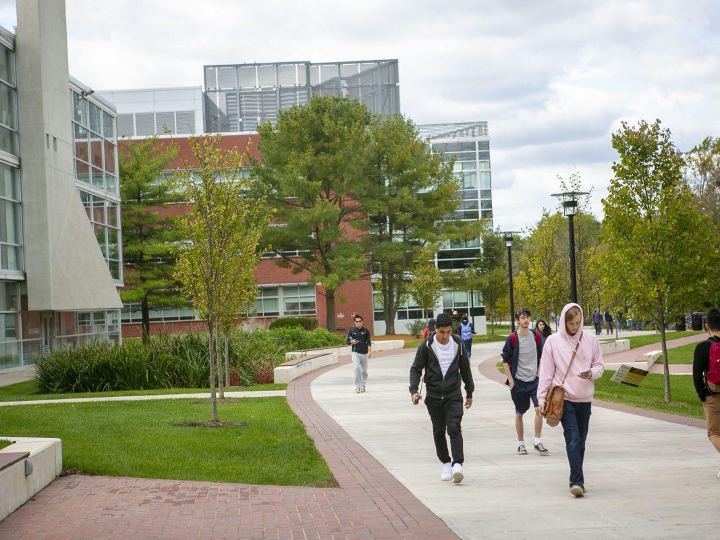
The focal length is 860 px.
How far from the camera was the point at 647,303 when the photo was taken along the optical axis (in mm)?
17872

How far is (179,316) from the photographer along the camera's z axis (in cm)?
5658

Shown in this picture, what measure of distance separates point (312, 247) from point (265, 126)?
7.30 m

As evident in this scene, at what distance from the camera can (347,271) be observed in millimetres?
45201

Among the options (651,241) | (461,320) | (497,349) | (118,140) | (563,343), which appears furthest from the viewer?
(118,140)

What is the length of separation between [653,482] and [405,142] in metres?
44.5

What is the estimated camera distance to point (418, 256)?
5155 centimetres

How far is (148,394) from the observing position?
19835 mm

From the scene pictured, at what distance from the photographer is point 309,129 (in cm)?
4757

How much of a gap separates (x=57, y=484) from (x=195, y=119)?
6909 centimetres

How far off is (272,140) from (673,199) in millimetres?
32004

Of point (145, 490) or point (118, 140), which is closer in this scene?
point (145, 490)

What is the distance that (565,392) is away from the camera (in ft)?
26.0

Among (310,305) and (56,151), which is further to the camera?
(310,305)

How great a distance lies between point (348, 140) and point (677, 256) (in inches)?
1236

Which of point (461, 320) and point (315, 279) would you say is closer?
point (461, 320)

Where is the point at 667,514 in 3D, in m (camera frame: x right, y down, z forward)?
(2.47, 1.96, 6.88)

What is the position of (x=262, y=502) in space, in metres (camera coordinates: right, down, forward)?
(-0.90, 2.14, 7.93)

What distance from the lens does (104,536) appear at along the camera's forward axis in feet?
22.2

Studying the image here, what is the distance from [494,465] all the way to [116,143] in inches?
1426

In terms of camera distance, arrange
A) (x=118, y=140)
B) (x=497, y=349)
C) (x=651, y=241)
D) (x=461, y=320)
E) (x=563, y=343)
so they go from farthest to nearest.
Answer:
(x=118, y=140) > (x=497, y=349) > (x=461, y=320) > (x=651, y=241) > (x=563, y=343)

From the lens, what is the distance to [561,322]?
8022 millimetres

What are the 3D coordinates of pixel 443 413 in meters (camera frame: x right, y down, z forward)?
(0.86, 1.47, 8.77)
